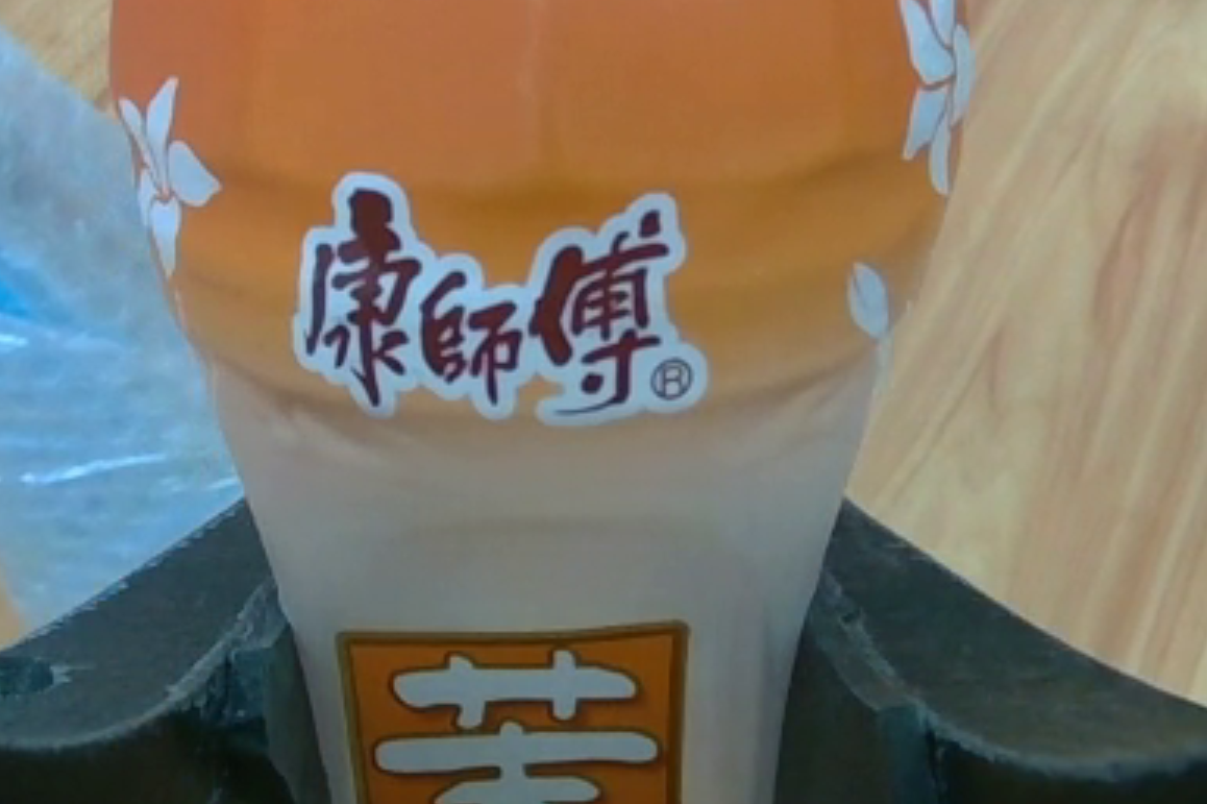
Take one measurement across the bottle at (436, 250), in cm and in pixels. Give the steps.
Actual size ~ 4.4 cm
Edges: (170, 250), (927, 250)
Size in pixels = 927 - 170 = 757 px
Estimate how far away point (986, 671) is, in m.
0.078
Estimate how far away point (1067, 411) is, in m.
0.408
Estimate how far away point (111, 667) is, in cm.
7.6
